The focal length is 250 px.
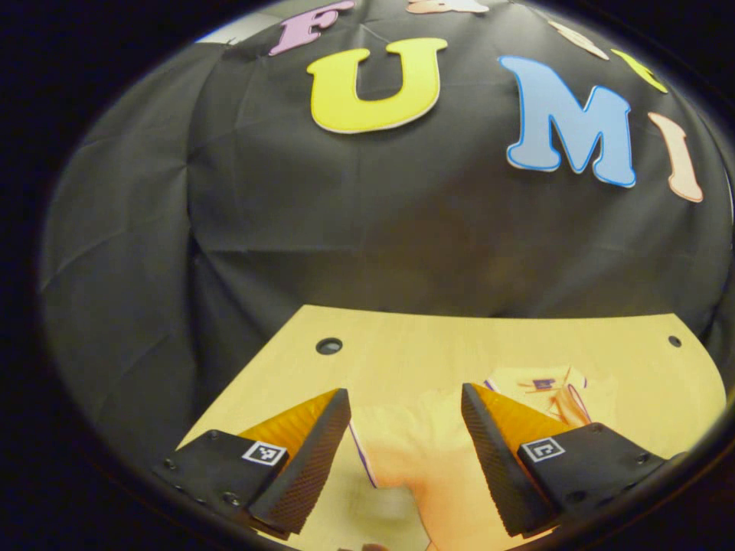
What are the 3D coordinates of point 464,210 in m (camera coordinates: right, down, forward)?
(0.180, -0.143, 0.418)

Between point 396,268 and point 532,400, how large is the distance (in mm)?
380

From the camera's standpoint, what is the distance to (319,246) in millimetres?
531

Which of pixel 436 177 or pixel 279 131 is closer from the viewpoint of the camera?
pixel 436 177

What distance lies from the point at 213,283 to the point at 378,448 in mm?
728

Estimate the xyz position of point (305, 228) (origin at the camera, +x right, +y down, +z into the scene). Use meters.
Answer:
(-0.143, -0.119, 0.527)

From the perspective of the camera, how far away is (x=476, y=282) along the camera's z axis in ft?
1.528

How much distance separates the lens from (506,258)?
42.8 cm

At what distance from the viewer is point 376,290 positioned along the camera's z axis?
1.741ft

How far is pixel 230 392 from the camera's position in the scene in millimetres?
308

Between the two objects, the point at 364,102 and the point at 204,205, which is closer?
the point at 364,102

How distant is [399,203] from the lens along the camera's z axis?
450 millimetres

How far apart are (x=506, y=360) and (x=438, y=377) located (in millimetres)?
132

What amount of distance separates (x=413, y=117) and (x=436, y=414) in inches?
22.84

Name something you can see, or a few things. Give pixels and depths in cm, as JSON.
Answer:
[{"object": "spread sleeve", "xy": [391, 448], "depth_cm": 22.3}, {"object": "black cloth wall", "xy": [403, 229], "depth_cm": 46.7}]

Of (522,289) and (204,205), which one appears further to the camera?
(204,205)

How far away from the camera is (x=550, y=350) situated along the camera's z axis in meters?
0.343

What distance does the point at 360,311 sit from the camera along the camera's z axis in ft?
1.782
